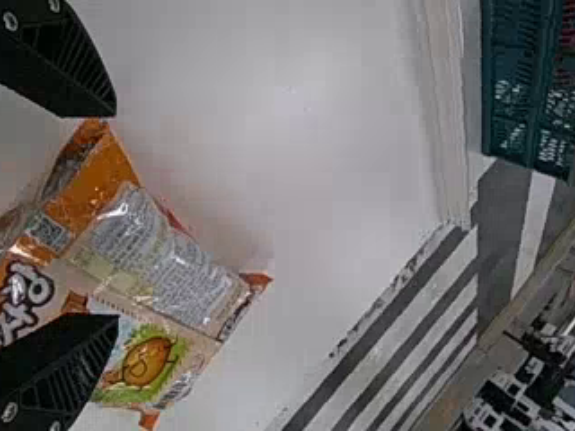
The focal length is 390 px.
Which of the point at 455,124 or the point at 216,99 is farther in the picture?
the point at 455,124

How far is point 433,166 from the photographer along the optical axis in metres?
0.56

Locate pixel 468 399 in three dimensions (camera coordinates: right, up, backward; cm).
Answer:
(295.6, -303.4, -662.1)

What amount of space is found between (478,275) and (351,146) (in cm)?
418.1

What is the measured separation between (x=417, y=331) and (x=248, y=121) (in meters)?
3.67

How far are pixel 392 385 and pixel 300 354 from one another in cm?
379.5

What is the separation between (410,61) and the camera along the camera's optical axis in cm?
43.0

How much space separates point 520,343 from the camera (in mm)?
5982

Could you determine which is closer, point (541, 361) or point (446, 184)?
point (446, 184)

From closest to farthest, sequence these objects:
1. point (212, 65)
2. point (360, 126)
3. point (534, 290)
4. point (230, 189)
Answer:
point (212, 65)
point (230, 189)
point (360, 126)
point (534, 290)

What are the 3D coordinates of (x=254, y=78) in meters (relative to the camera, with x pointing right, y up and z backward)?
(-0.028, 0.113, -0.319)

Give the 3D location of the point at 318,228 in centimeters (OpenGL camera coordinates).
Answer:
(3.6, -1.6, -46.5)

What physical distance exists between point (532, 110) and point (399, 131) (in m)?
0.18

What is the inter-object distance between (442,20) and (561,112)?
0.22 metres

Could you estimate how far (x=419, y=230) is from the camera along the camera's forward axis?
2.100 ft

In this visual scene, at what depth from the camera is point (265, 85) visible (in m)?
0.33

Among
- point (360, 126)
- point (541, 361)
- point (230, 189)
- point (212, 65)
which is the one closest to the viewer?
point (212, 65)

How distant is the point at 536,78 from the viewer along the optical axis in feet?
1.57

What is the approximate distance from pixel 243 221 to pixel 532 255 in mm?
6110

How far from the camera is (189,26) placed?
10.49 inches

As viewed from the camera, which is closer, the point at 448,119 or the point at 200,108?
the point at 200,108

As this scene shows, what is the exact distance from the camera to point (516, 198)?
12.107 ft

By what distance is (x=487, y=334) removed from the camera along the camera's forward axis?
5.86 metres
